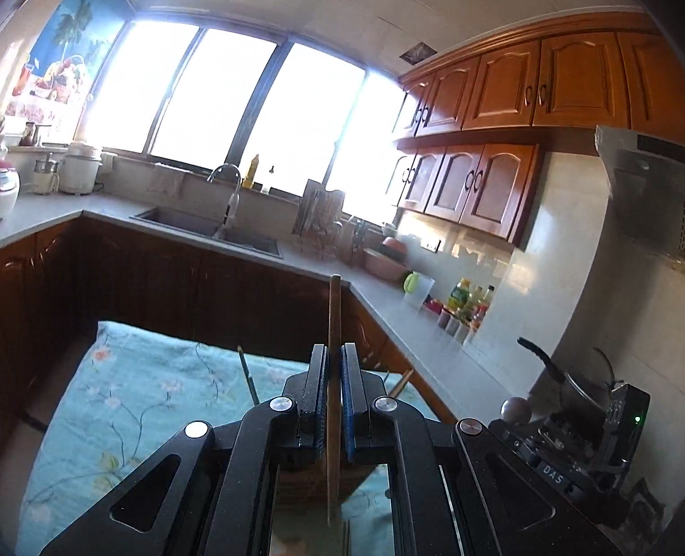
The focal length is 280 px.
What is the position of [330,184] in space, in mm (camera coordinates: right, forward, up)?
(-81, 1900, 667)

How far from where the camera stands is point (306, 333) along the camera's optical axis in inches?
54.65

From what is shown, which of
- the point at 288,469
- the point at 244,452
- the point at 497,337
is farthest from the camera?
the point at 497,337

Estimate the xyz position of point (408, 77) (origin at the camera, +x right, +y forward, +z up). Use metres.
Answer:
(0.495, 1.569, 1.440)

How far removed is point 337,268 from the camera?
1543 mm

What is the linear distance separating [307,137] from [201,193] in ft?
2.678

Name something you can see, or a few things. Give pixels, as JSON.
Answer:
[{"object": "wooden chopstick", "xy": [333, 327]}]

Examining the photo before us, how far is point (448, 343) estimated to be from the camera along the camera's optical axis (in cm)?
101.5

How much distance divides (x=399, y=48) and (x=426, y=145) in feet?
2.364

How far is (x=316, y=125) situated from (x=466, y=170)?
111.8cm

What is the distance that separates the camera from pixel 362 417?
76 millimetres

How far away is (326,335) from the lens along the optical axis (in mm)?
1425

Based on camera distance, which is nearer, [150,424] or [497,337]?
[150,424]

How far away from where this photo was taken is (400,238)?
2.066m

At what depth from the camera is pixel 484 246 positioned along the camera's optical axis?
4.315 ft

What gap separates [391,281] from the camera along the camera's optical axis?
1.722m

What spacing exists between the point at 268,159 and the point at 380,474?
1750 millimetres

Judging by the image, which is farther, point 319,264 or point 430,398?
point 319,264
